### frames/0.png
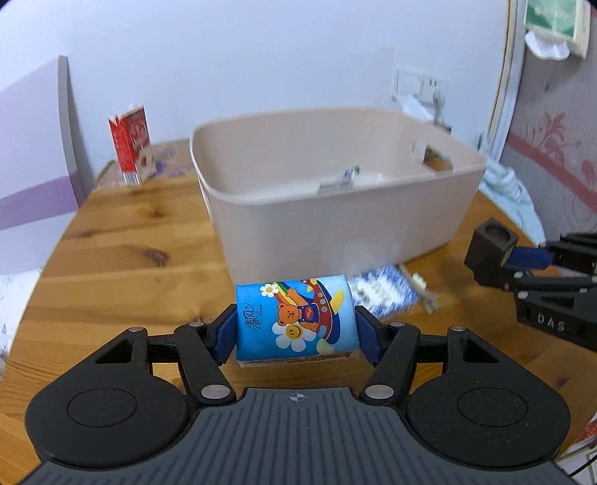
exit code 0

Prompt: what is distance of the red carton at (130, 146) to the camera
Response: ~38 cm

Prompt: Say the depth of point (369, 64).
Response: ~55 cm

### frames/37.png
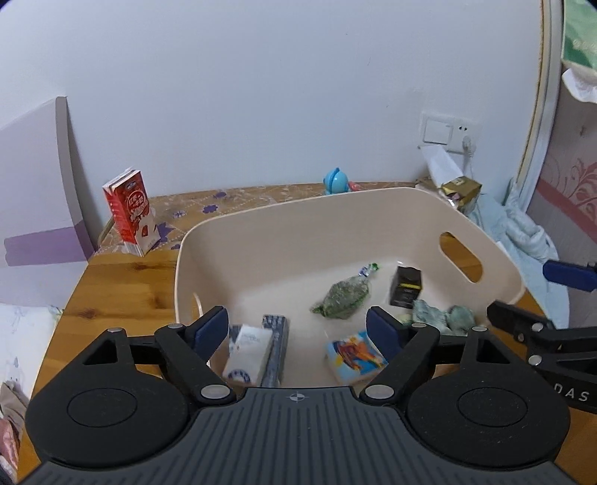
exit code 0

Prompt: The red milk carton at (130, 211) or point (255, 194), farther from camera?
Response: Point (255, 194)

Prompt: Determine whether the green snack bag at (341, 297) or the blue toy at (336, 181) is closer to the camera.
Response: The green snack bag

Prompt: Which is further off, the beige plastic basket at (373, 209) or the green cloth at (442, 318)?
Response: The beige plastic basket

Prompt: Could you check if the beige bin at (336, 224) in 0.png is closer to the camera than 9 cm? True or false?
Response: False

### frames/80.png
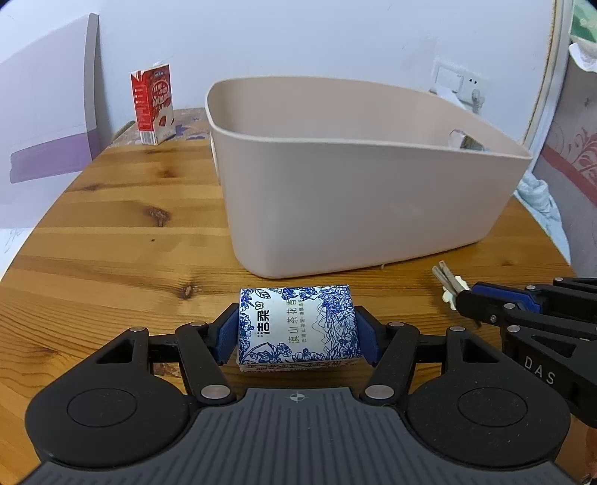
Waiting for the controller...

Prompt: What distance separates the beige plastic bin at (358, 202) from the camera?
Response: ~16 cm

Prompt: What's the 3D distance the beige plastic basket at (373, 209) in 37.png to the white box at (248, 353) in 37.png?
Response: ~22 cm

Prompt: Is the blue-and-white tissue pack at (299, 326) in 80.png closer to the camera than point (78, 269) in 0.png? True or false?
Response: True

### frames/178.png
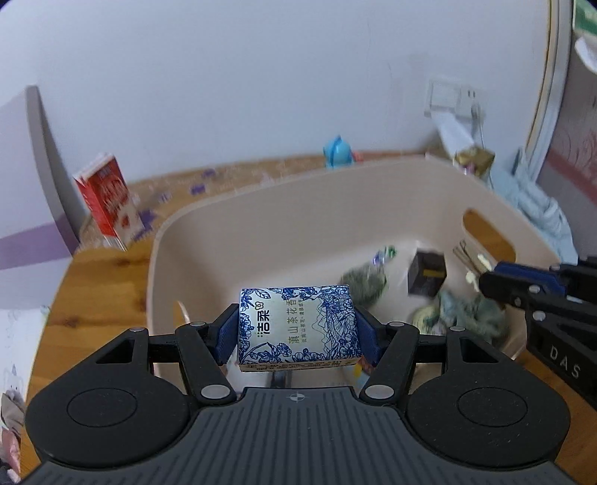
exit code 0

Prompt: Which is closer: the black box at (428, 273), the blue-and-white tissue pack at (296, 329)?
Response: The blue-and-white tissue pack

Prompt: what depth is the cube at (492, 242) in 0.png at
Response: ~18 cm

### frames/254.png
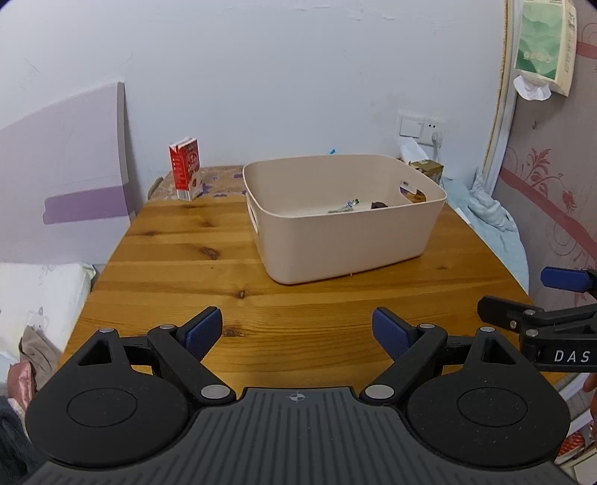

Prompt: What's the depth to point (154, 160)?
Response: ~73 cm

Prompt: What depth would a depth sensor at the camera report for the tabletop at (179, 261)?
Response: ~43 cm

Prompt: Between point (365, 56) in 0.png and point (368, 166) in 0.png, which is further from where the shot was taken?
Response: Point (365, 56) in 0.png

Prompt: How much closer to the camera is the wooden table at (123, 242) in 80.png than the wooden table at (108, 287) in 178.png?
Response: 7 cm

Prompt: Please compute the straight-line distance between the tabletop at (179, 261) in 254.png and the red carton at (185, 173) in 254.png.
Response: ~22 cm

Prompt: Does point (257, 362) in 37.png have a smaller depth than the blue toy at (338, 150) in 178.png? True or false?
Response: True

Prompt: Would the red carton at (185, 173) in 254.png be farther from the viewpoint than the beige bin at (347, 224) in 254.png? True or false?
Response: True

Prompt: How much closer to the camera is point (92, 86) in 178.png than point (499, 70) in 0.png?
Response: 22 cm

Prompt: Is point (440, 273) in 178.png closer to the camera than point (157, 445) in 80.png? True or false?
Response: False

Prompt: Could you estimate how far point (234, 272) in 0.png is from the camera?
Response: ~22 cm

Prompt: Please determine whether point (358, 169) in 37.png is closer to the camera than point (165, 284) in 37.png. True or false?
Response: False

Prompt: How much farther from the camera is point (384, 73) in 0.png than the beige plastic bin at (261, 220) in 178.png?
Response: 32 cm

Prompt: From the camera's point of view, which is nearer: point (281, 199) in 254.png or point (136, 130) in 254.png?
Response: Point (281, 199) in 254.png

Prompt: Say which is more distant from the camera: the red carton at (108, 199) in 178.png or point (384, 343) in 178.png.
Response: The red carton at (108, 199) in 178.png

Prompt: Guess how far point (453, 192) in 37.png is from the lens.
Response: ~45 cm

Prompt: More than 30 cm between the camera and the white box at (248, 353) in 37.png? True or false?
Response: False

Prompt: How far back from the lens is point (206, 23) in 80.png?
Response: ~43 cm

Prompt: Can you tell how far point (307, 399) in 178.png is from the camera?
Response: ~6 cm

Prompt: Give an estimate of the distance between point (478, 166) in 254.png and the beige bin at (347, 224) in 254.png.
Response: ~84 cm

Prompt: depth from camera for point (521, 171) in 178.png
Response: ~56 cm

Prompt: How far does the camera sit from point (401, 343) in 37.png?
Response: ~10 cm

